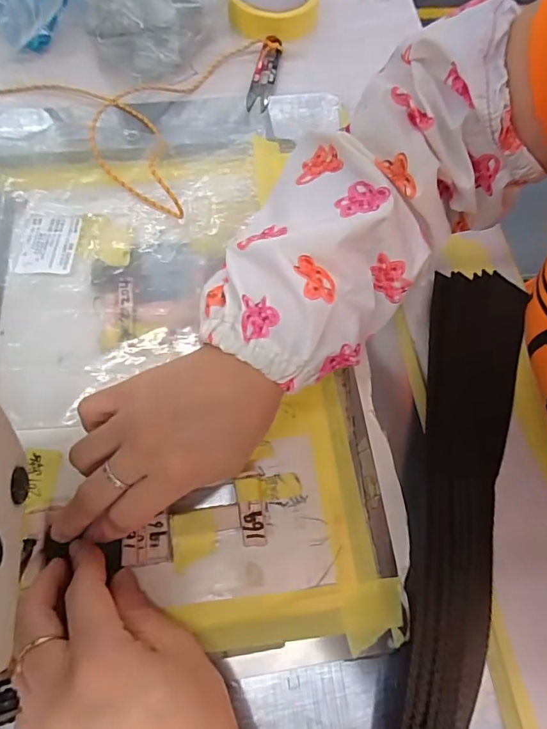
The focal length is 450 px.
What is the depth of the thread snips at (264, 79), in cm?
43.4
